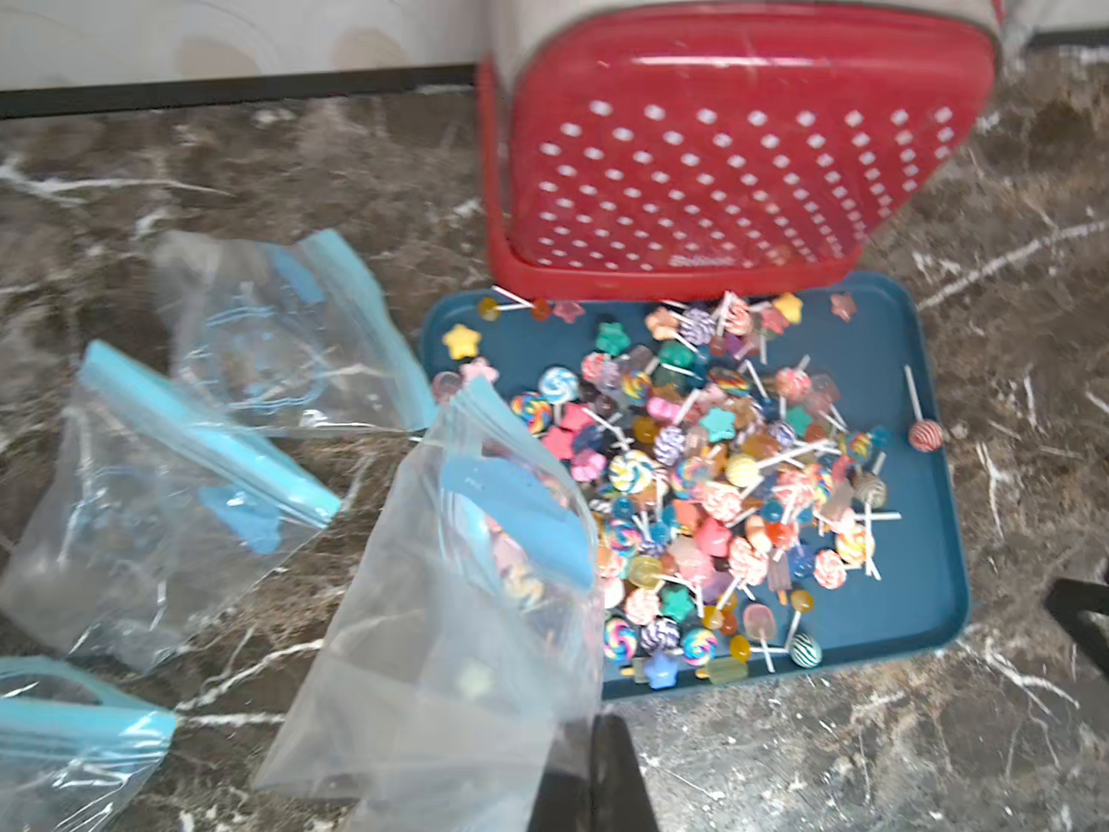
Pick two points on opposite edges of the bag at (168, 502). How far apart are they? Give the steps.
Actual size ≈ 16.5 cm
Edges: (77, 652), (219, 418)
Size in pixels = sqrt((219 - 77)^2 + (652 - 418)^2) = 274 px
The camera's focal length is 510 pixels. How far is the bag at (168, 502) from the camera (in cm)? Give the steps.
Depth = focal length * actual size / size in pixels = 510 * 16.5 / 274 = 30.7 cm
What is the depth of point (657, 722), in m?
0.346
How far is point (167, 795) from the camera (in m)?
0.306
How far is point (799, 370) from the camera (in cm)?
38.2
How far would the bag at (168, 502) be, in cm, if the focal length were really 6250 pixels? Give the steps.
Depth = focal length * actual size / size in pixels = 6250 * 16.5 / 274 = 376.4 cm
